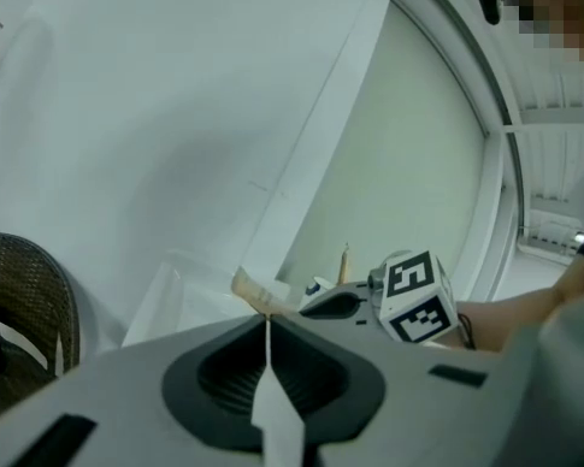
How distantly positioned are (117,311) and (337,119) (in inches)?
28.35

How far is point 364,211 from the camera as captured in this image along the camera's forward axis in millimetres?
699

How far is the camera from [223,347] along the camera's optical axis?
66 millimetres

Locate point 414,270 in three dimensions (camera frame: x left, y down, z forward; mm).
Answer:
(-132, 40, 179)

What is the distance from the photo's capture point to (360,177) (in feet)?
2.171

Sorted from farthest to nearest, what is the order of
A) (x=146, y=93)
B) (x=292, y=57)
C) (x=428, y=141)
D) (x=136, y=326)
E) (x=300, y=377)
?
(x=428, y=141) → (x=292, y=57) → (x=146, y=93) → (x=136, y=326) → (x=300, y=377)

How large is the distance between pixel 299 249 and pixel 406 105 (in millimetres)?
853

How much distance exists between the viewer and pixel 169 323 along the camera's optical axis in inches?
7.73

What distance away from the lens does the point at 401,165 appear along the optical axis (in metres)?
0.739

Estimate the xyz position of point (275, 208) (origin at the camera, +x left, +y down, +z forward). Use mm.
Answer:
(37, -55, 396)

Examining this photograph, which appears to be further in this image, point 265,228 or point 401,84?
point 401,84

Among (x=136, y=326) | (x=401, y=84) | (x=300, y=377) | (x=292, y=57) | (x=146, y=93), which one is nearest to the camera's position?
(x=300, y=377)

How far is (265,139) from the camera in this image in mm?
353

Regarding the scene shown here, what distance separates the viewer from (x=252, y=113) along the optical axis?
32.9 centimetres

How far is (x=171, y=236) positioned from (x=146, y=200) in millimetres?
91

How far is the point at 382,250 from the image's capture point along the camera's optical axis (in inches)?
31.15

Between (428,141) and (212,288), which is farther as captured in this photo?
(428,141)

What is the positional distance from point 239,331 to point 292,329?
0.089 feet

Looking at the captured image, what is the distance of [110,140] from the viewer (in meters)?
0.232

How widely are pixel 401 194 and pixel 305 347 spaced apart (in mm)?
885

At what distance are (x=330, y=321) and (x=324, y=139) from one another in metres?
0.384

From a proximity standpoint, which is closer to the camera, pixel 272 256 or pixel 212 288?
pixel 212 288

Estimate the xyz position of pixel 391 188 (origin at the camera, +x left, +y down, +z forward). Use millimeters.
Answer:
(-437, -191, 738)
